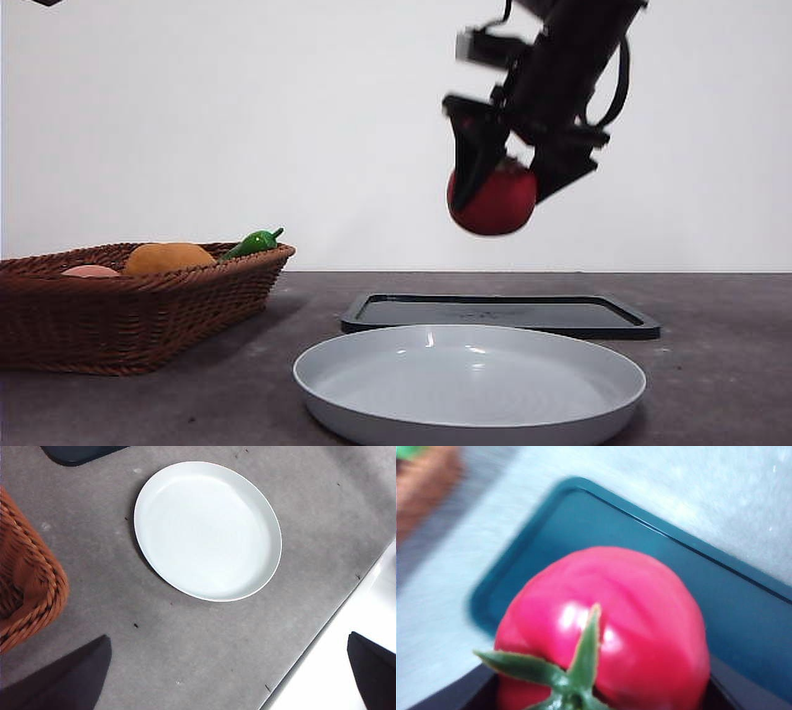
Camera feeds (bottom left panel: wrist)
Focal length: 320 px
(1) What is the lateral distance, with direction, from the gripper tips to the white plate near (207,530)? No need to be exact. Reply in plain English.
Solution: Roughly 29mm left for the white plate near (207,530).
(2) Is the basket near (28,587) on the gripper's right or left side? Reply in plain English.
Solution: Pretty sure it's left.
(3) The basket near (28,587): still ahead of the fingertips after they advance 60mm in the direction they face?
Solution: Yes.
